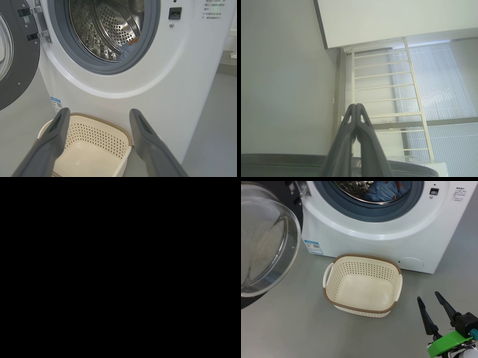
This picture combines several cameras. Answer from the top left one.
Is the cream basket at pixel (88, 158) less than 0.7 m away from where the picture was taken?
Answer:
yes
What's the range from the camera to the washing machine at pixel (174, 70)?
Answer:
It's 0.349 m away.
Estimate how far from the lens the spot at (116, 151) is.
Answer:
It's roughly 0.537 m from the lens.
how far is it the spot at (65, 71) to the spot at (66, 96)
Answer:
Just about 0.116 m.
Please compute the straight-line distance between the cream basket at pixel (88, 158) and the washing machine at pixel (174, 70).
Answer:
Around 0.423 m, point to point.
